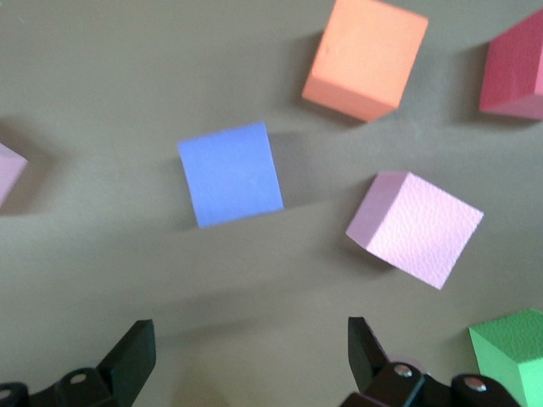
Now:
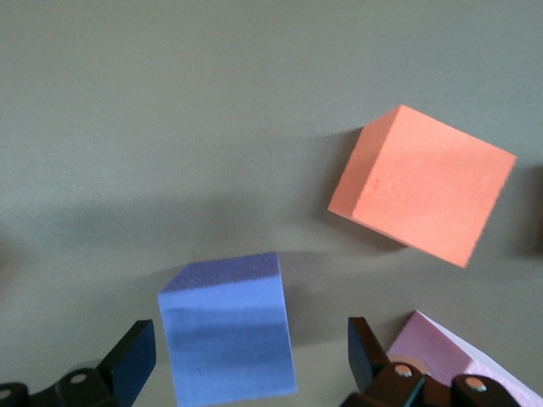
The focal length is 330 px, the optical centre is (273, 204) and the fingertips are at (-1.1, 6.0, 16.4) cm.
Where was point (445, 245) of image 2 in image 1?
[380, 90]
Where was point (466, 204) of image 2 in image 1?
[394, 59]
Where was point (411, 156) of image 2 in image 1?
[350, 26]
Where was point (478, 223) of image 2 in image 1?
[405, 73]
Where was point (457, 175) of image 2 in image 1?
[386, 38]
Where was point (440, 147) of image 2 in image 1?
[371, 17]
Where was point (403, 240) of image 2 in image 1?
[350, 90]
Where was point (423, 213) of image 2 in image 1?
[363, 68]
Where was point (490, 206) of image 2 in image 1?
[413, 60]
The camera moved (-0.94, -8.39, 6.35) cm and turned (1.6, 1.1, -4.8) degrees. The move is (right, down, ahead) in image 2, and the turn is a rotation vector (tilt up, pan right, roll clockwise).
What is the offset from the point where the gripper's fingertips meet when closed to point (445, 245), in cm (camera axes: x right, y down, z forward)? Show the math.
In image 1: (380, 90)
Lens distortion: small
With the camera's turn undone = (380, 90) rotated by (-1.6, -1.1, 4.8) degrees = (381, 110)
Shift in y = 110 - 245 = -135 px
Pixels from centre = 110 - 204 = -94 px
Depth = (focal length * move down - pixels from centre * move ahead) / shift = (330 * (-8.39) - (-94) * 6.35) / (-135) = (-2768.7 - (-596.9)) / (-135) = -2171.8 / (-135) = 16.1 cm
Right of the camera = (x - centre x) * depth / focal length = (445 - 273) * 16.1 / 330 = 8.4 cm
Down from the camera = (y - centre y) * depth / focal length = (245 - 204) * 16.1 / 330 = 2.0 cm
Offset = (right, down, depth) - fingertips = (8.4, 2.0, 16.1) - (-1.1, 6.0, 16.4) = (9.5, -4.0, -0.3) cm
Between the fingers? no
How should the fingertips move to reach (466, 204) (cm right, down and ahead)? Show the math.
In image 1: (394, 59)
Lens distortion: small
With the camera's turn undone = (394, 59) rotated by (-1.6, -1.1, 4.8) degrees = (397, 81)
Shift in y = 81 - 204 = -123 px
Pixels from centre = 81 - 204 = -123 px
Depth = (focal length * move down - pixels from centre * move ahead) / shift = (330 * (-8.39) - (-123) * 6.35) / (-123) = (-2768.7 - (-781.05)) / (-123) = -1987.65 / (-123) = 16.2 cm
Right of the camera = (x - centre x) * depth / focal length = (466 - 273) * 16.2 / 330 = 9.5 cm
Down from the camera = (y - centre y) * depth / focal length = (204 - 204) * 16.2 / 330 = 0.0 cm
Offset = (right, down, depth) - fingertips = (9.5, 0.0, 16.2) - (-1.1, 6.0, 16.4) = (10.6, -6.0, -0.2) cm
Between the fingers? no
